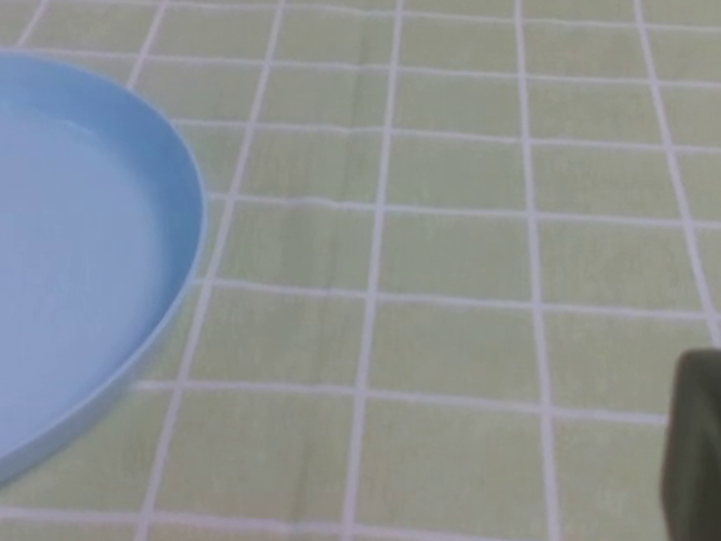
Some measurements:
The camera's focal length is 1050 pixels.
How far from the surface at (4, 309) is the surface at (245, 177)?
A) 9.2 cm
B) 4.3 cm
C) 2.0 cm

A) 9.2 cm

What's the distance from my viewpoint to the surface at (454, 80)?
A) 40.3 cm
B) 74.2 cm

A) 40.3 cm

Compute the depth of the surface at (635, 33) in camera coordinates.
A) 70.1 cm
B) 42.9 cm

B) 42.9 cm

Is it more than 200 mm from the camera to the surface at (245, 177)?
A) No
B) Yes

B) Yes

